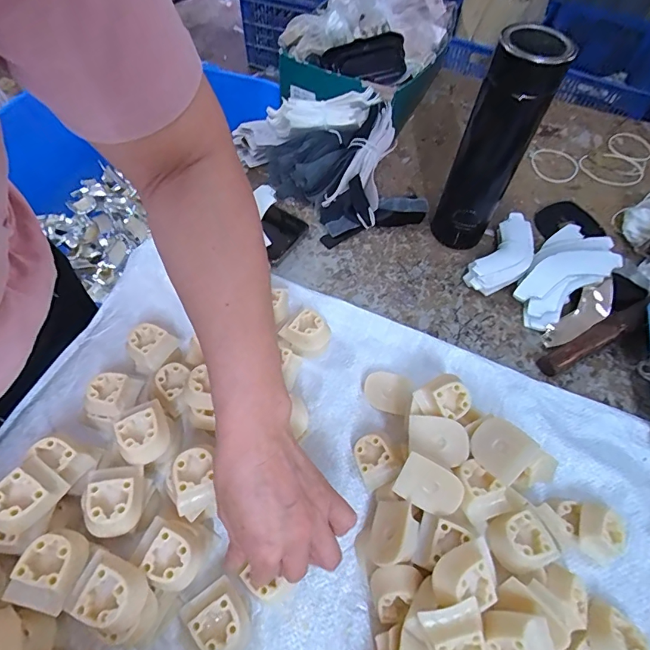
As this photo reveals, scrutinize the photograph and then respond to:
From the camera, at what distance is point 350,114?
21.19 inches

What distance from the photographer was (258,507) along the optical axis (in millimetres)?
270

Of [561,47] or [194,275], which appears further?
[561,47]

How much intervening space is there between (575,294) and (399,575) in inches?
14.12

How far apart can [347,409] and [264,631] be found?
185 mm

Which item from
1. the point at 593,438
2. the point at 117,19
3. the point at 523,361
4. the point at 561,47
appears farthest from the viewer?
the point at 523,361

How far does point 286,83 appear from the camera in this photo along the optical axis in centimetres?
60.6

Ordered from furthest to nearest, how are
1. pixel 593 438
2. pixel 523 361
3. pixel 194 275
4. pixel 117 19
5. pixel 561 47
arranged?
1. pixel 523 361
2. pixel 593 438
3. pixel 561 47
4. pixel 194 275
5. pixel 117 19

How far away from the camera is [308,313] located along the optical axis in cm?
43.8

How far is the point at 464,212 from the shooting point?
1.589ft

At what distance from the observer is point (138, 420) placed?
339 millimetres

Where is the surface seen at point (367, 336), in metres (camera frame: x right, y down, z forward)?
(0.044, 0.012, 0.461)

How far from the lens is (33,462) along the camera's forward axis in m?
0.323

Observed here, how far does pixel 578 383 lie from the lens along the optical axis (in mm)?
446

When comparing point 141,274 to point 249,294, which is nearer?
point 249,294

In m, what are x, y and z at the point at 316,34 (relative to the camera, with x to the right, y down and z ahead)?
(-0.011, -0.384, 0.570)

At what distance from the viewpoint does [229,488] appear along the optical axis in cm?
27.3

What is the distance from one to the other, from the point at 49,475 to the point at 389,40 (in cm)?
59.2

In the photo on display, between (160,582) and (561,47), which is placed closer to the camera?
(160,582)

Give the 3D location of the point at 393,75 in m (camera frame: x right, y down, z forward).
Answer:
(0.087, -0.314, 0.544)

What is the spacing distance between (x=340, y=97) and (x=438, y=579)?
1.715ft

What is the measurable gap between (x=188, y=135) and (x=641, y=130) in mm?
753

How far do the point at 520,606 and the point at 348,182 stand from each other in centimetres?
43.5
